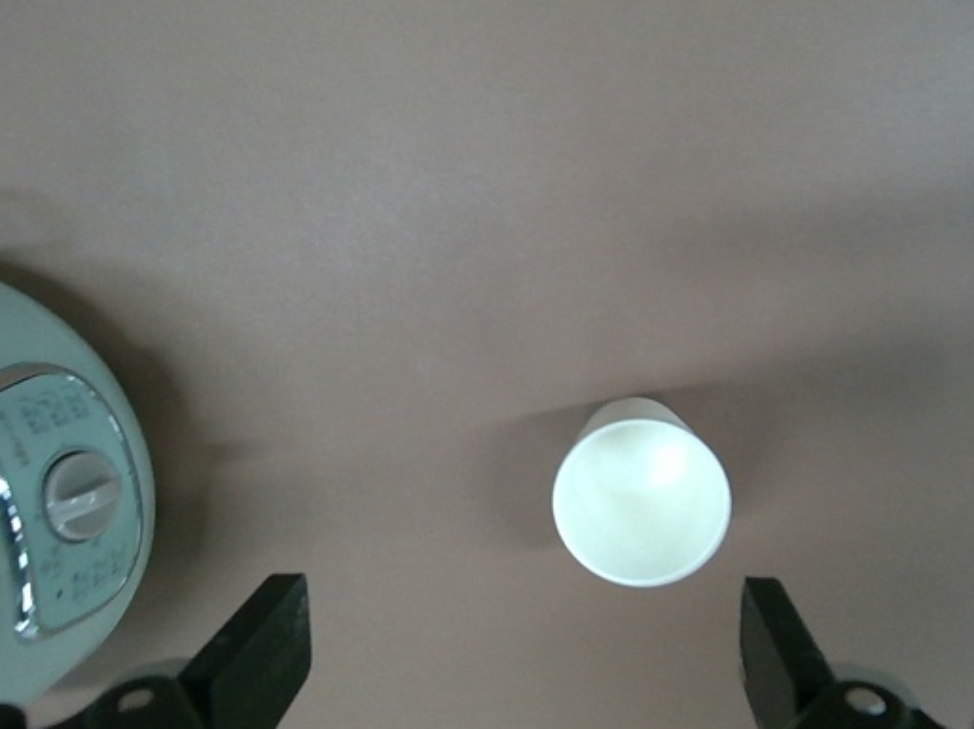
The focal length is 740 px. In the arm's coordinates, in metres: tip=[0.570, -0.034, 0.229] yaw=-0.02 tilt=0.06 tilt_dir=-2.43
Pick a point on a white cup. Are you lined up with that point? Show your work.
White cup: pixel (641, 493)
Spot straight below the gripper: (571, 398)
Error right in the image: about 0.036 m
Error up in the image: about -0.049 m
Image right, in the arm's axes = (cos(yaw), sin(yaw)) = (cos(-0.02), sin(-0.02)) = (1.000, -0.020)
Image up, in the arm's axes = (-sin(yaw), cos(yaw)) = (0.020, 1.000)
Move = error right * image right + error up * image up = 0.036 * (1.000, -0.020) + (-0.049) * (0.020, 1.000) = (0.035, -0.050) m
Target = tip + move = (0.570, -0.034) + (0.035, -0.050) = (0.605, -0.084) m
Length of the move = sqrt(0.035^2 + (-0.050)^2) = 0.061 m
Lined up (within 0.02 m)? 0.061 >= 0.02, so no
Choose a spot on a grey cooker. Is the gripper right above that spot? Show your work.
Grey cooker: pixel (46, 500)
Spot straight below the gripper: (571, 398)
Error right in the image: about -0.223 m
Error up in the image: about -0.022 m
Image right, in the arm's axes = (cos(yaw), sin(yaw)) = (cos(-0.02), sin(-0.02)) = (1.000, -0.020)
Image up, in the arm's axes = (-sin(yaw), cos(yaw)) = (0.020, 1.000)
Move = error right * image right + error up * image up = -0.223 * (1.000, -0.020) + (-0.022) * (0.020, 1.000) = (-0.223, -0.018) m
Target = tip + move = (0.570, -0.034) + (-0.223, -0.018) = (0.347, -0.052) m
Length of the move = sqrt((-0.223)^2 + (-0.018)^2) = 0.224 m
Lined up (within 0.02 m)? 0.224 >= 0.02, so no
